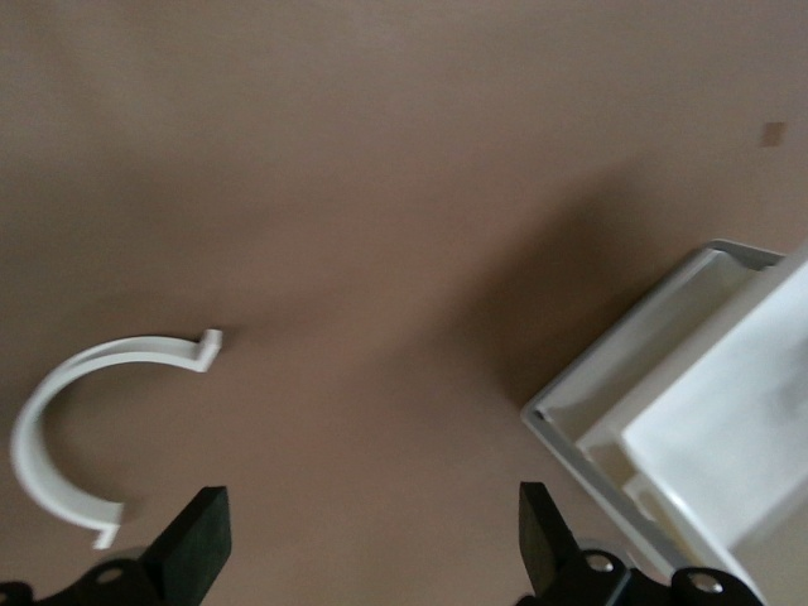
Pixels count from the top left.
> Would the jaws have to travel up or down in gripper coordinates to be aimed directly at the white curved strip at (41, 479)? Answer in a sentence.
For pointing at the white curved strip at (41, 479), the required vertical shift in gripper coordinates is down.
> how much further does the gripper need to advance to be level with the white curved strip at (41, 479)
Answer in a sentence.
The forward offset of the white curved strip at (41, 479) from the gripper's fingertips along the tool axis is 18.1 cm.
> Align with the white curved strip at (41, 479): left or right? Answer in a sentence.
To reach the white curved strip at (41, 479), the hand has to go left.
